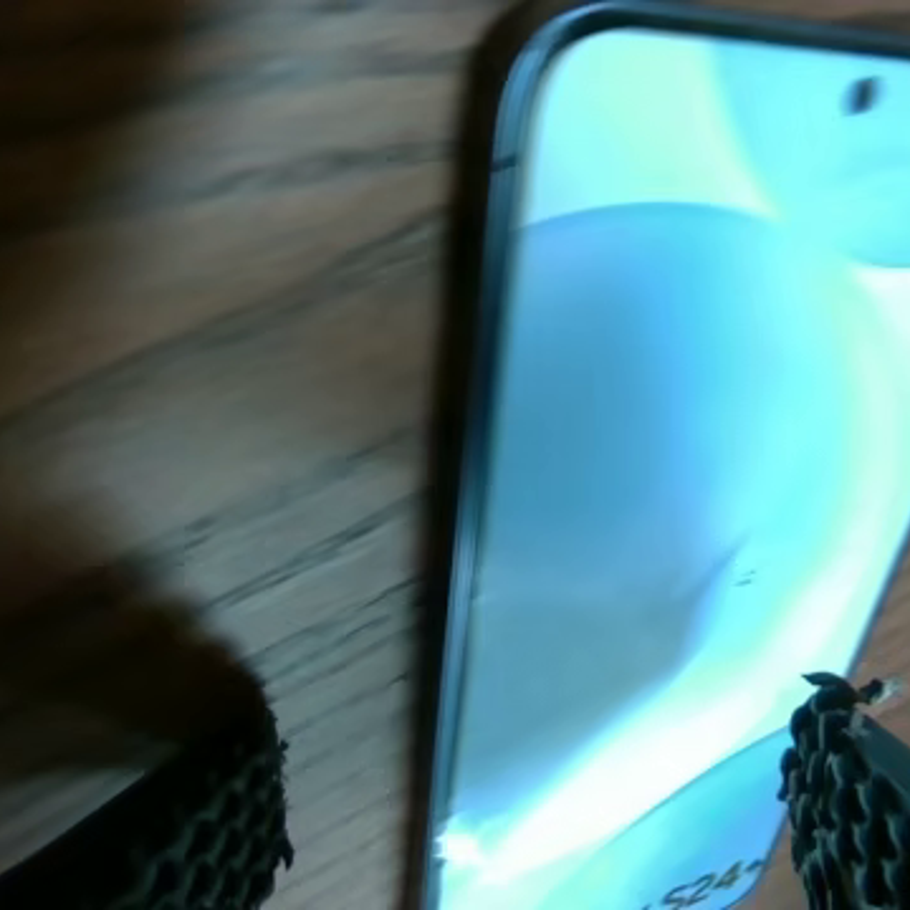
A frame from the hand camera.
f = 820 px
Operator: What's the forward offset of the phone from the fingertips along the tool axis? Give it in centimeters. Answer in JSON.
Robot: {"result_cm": 1}
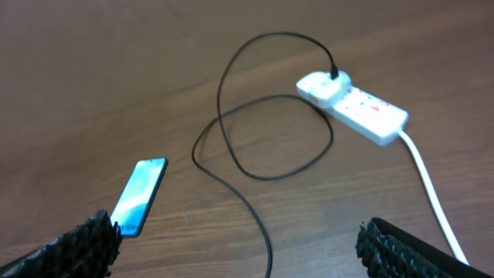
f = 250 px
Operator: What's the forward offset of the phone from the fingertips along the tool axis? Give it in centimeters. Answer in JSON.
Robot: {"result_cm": 27}
